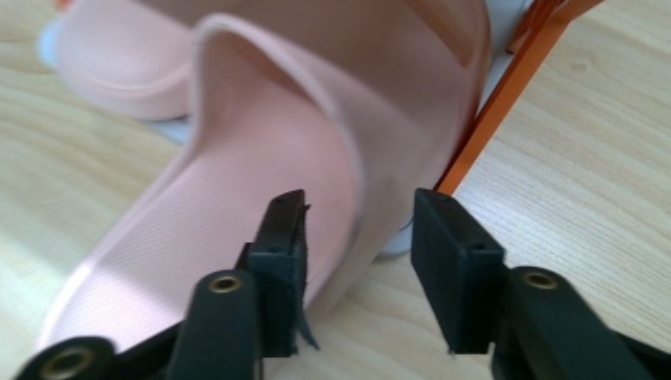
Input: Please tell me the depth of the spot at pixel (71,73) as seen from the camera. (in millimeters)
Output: 175 millimeters.
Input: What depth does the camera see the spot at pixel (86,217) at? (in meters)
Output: 0.190 meters.
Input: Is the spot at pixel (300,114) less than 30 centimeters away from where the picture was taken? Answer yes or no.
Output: Yes.
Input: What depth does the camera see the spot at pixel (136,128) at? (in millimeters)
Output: 207 millimeters.
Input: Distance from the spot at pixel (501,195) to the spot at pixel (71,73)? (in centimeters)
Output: 22.4 centimeters.
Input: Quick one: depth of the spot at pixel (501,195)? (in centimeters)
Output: 20.1 centimeters.
